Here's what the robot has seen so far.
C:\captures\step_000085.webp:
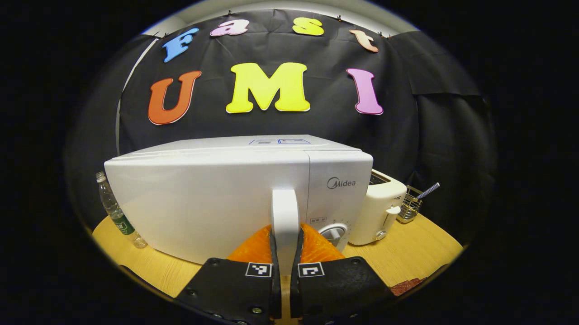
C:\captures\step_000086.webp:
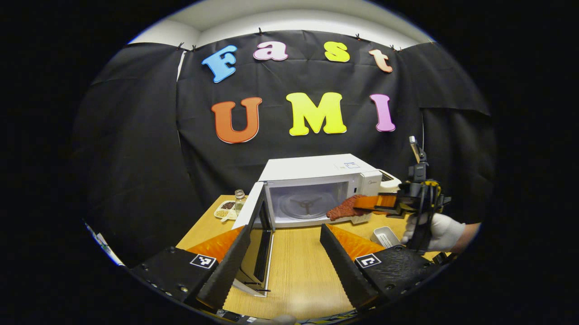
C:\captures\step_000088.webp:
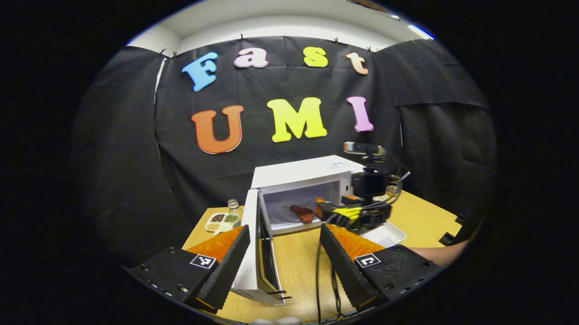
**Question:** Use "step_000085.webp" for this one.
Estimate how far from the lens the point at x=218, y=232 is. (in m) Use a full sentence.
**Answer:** The picture puts the point at x=218, y=232 at a depth of 0.131 m.

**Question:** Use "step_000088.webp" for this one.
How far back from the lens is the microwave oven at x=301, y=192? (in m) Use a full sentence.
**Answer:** From where the picture was taken, the microwave oven at x=301, y=192 is about 0.658 m away.

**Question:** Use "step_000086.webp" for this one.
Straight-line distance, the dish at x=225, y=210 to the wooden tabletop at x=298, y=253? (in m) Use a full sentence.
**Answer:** A string stretched from the dish at x=225, y=210 to the wooden tabletop at x=298, y=253 would measure 0.405 m.

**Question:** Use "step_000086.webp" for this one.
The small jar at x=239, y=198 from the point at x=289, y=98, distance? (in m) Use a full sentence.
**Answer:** Between the small jar at x=239, y=198 and the point at x=289, y=98, the distance is 0.656 m.

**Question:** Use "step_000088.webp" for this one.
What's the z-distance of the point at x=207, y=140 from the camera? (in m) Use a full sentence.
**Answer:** Relative to the camera, the point at x=207, y=140 sits at a depth of 0.687 m.

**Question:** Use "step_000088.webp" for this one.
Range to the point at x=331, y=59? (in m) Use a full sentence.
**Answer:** The distance from the camera to the point at x=331, y=59 is 0.760 m.

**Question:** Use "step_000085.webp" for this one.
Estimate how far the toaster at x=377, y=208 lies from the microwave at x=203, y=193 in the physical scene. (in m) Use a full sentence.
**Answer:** From the microwave at x=203, y=193 to the toaster at x=377, y=208 it is 0.244 m.

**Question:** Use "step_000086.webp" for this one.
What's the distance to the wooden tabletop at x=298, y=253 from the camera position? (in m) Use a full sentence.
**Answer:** The picture puts the wooden tabletop at x=298, y=253 at a depth of 0.366 m.

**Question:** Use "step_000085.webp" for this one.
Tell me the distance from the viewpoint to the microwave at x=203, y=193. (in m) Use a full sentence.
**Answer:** Looking through the camera, the microwave at x=203, y=193 is about 0.116 m away.

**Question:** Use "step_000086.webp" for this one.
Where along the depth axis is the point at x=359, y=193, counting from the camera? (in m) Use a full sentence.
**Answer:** Seen from the camera, the point at x=359, y=193 lies at a depth of 0.411 m.

